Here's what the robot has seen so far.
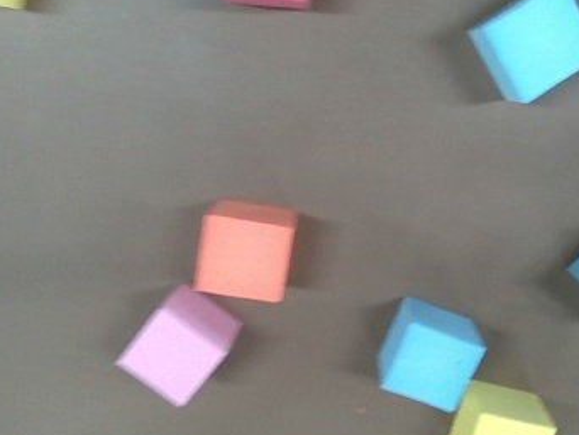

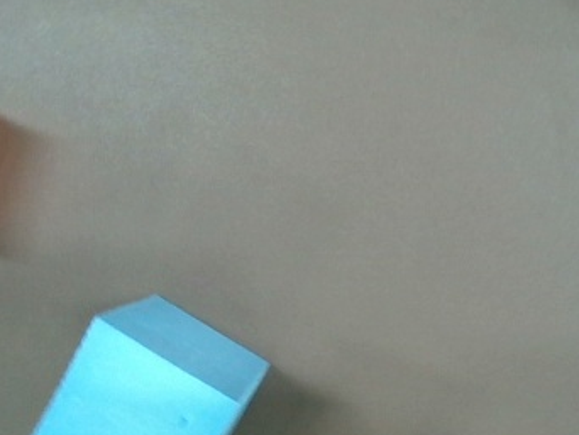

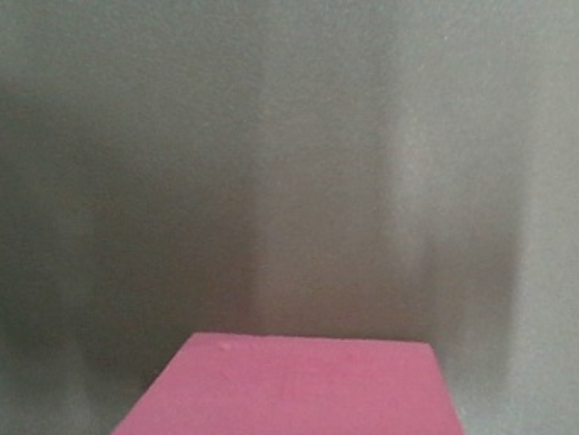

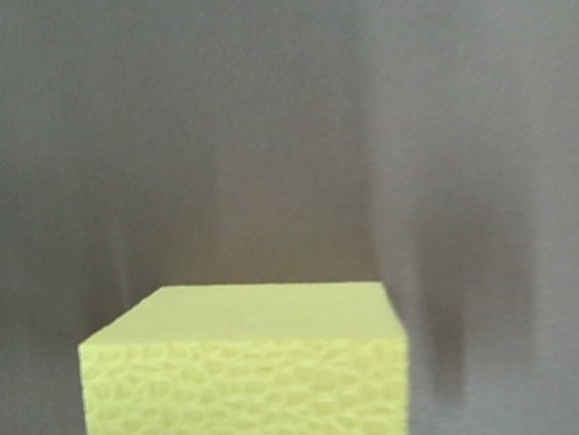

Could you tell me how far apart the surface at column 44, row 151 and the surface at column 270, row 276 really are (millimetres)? 68 millimeters
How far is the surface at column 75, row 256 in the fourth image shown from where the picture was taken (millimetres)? 182 millimeters
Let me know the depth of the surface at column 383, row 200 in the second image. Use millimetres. 283 millimeters
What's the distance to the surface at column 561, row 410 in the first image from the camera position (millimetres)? 558 millimeters
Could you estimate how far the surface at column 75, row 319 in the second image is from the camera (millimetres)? 308 millimeters
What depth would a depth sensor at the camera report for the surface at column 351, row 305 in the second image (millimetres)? 286 millimeters
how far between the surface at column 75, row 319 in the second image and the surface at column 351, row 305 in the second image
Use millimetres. 127 millimeters
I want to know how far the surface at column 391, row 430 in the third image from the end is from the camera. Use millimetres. 283 millimeters
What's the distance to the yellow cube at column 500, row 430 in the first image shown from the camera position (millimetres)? 503 millimeters
